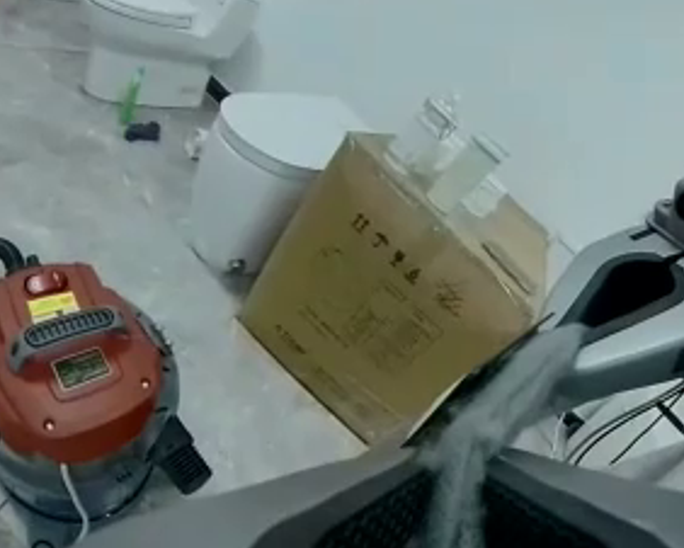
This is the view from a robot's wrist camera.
In terms of distance to the camera, between the spot at (384, 3) and the spot at (338, 197) the larger belongs to the spot at (384, 3).
The spot at (428, 107) is at a depth of 70.0 cm.
The spot at (445, 231) and the spot at (268, 430) sit about 66.7 cm from each other.
Comparing the spot at (445, 231) and the spot at (268, 430), the more distant object is the spot at (268, 430).
The camera is separated from the spot at (321, 146) by 105.1 cm.
